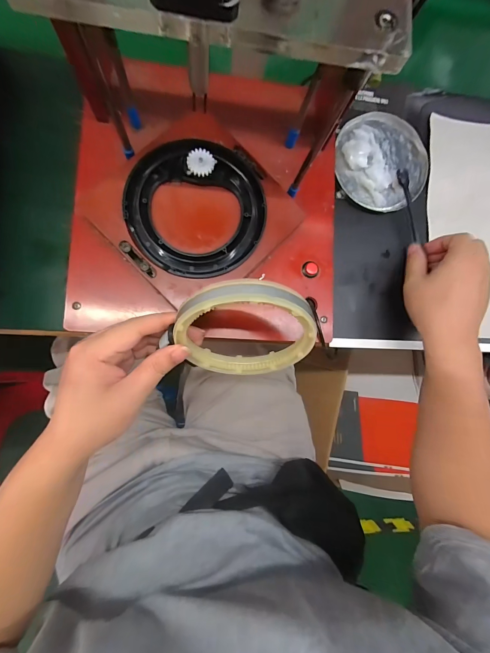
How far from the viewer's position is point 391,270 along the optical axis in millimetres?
399

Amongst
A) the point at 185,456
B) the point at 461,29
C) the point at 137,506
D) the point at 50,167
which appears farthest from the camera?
the point at 461,29

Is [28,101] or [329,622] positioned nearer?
[329,622]

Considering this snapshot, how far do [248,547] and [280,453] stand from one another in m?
0.166

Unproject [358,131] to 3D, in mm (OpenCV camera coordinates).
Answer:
(152, -259, 398)

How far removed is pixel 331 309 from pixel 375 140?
0.830 ft

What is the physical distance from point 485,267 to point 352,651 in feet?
1.195

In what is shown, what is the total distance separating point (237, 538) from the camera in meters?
0.340

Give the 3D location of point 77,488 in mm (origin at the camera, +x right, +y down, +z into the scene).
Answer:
(-159, 154, 284)

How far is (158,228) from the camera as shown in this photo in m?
0.285

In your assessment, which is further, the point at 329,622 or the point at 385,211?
the point at 385,211

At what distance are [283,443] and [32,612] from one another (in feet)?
1.136

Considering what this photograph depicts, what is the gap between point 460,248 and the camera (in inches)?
13.18

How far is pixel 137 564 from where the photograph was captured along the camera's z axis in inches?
12.81

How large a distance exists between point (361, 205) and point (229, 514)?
426 millimetres

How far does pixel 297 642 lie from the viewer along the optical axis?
0.688 ft

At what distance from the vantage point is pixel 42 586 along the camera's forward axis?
0.949 ft

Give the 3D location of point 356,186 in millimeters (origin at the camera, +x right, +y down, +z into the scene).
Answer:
(149, -187, 399)

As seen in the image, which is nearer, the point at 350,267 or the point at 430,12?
the point at 350,267

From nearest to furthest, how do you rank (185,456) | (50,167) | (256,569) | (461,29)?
(256,569) < (50,167) < (185,456) < (461,29)

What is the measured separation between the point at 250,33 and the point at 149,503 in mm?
481

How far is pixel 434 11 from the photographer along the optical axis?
62.5cm

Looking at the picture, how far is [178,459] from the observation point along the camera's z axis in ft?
1.485
